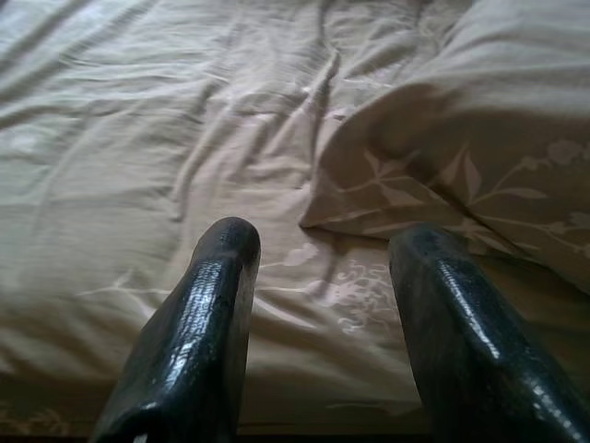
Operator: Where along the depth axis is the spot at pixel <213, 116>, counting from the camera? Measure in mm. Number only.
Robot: 422
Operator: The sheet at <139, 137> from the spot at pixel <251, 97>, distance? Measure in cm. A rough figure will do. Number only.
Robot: 13
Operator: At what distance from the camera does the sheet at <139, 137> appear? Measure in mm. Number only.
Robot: 410
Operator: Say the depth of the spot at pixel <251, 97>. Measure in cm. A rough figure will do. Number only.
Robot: 43
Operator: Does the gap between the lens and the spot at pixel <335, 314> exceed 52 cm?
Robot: no
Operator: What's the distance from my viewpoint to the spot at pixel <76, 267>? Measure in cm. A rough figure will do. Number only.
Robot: 32
